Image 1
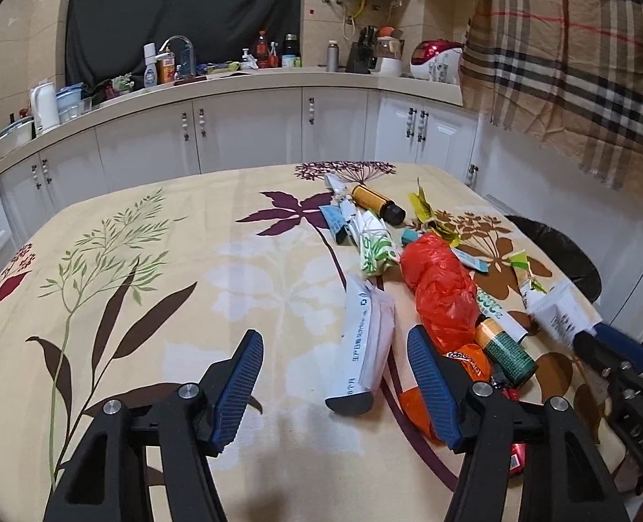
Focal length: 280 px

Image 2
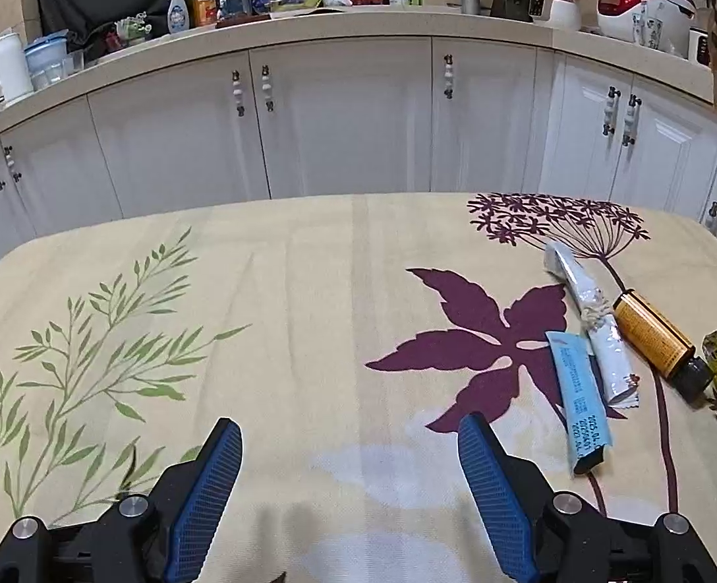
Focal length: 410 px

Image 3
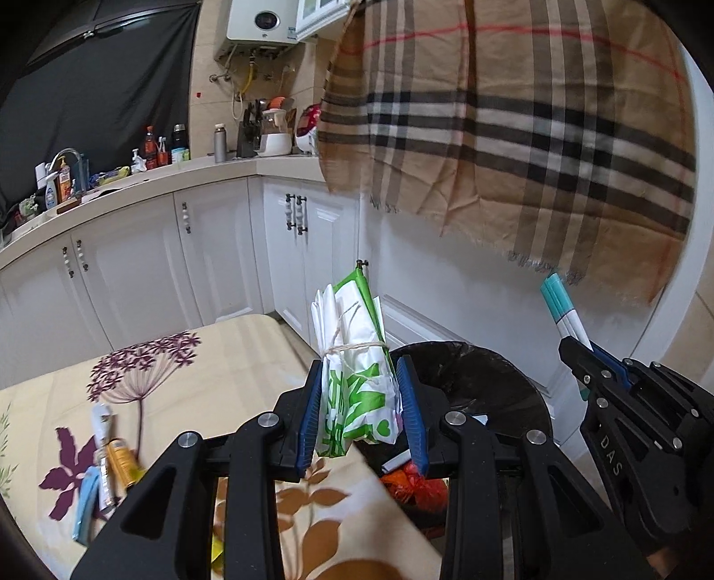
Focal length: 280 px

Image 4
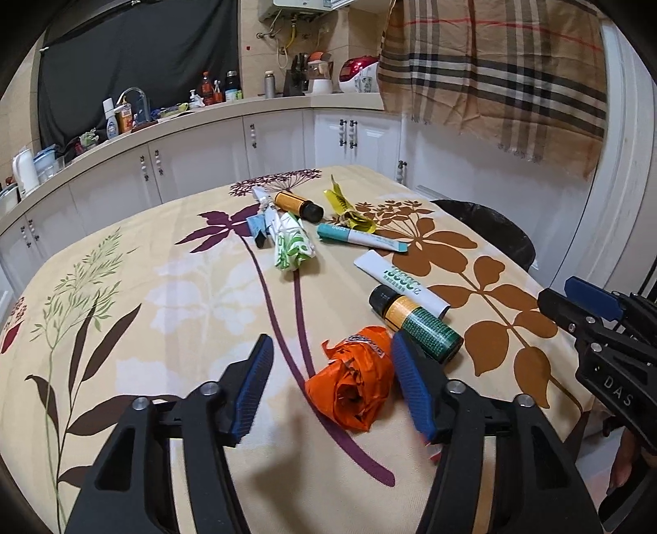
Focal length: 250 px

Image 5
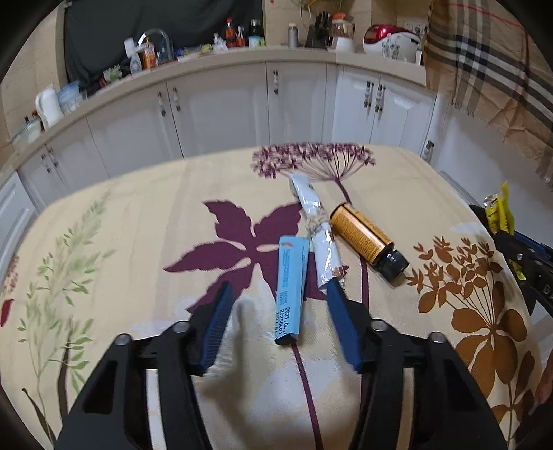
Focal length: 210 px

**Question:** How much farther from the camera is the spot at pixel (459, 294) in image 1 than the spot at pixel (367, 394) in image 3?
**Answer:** 0.059 m.

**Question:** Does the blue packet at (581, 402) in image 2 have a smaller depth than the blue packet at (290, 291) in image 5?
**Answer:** No.

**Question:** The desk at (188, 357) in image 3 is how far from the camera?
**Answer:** 0.252 m.

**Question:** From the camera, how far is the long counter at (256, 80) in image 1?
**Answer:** 0.884 m.

